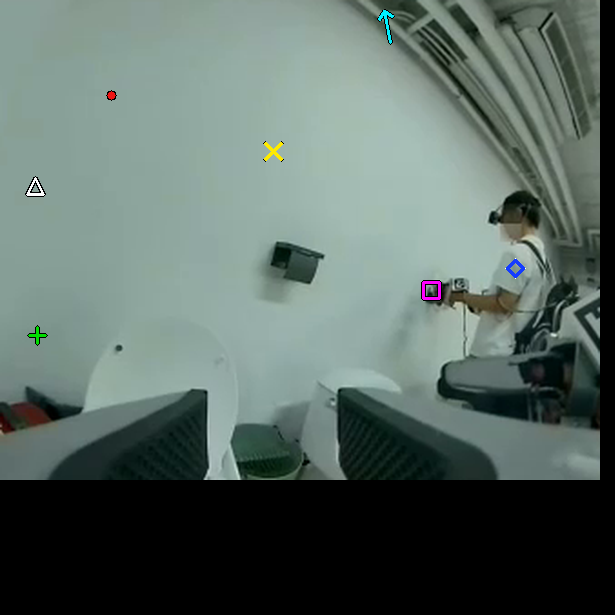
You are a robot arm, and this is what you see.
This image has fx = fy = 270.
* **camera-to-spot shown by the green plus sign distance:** 0.635 meters.
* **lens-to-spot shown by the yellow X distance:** 1.099 meters.
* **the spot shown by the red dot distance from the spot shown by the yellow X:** 0.640 meters.
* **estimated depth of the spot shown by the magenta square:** 1.708 meters.
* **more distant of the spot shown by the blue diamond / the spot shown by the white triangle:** The spot shown by the blue diamond.
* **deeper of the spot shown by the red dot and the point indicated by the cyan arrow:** The point indicated by the cyan arrow.
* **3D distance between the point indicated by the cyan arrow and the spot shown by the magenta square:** 1.766 meters.
